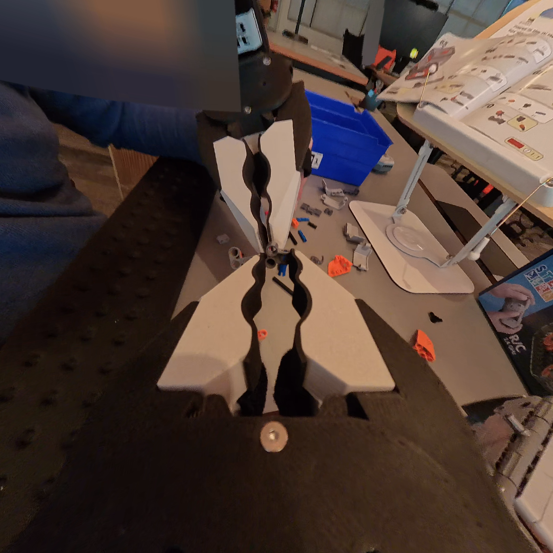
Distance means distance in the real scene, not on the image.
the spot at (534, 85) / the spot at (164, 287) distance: 47.1 cm
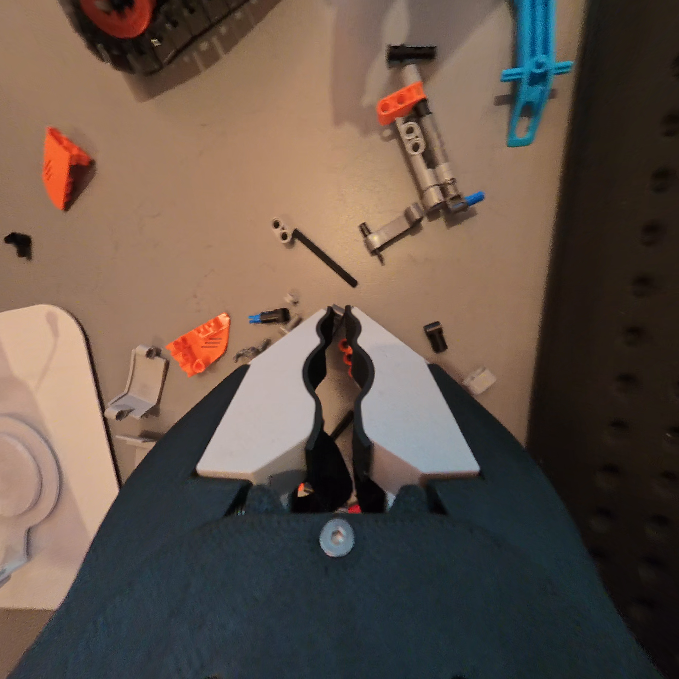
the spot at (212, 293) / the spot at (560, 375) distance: 19.7 cm
